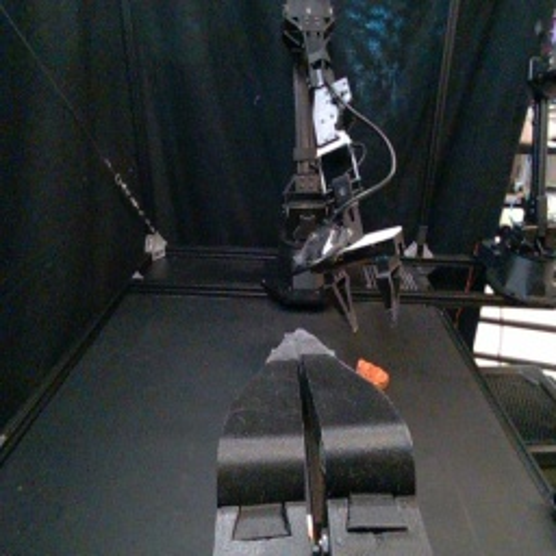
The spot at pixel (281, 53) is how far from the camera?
roughly 96.6 centimetres
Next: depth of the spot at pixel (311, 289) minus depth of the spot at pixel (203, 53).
roughly -17.3 centimetres
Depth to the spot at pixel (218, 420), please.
roughly 53.3 centimetres
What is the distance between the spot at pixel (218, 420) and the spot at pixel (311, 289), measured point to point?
roughly 36.1 centimetres
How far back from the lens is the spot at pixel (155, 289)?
roughly 86.3 centimetres
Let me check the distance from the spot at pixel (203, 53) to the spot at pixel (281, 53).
roughly 22.9 centimetres
